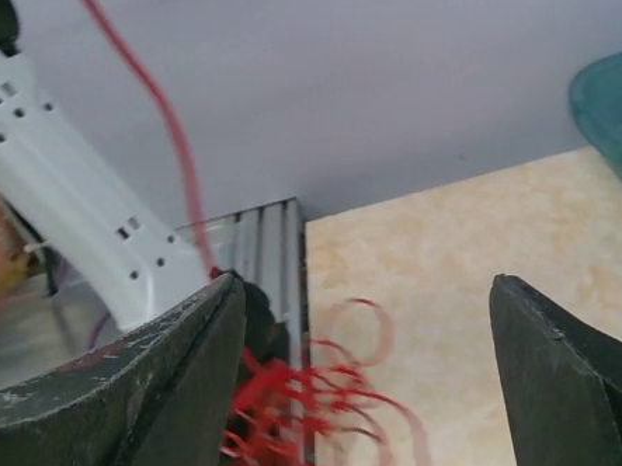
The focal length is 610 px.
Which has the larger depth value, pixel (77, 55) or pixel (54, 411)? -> pixel (77, 55)
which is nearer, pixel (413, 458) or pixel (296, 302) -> pixel (413, 458)
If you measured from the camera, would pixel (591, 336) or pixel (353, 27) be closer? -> pixel (591, 336)
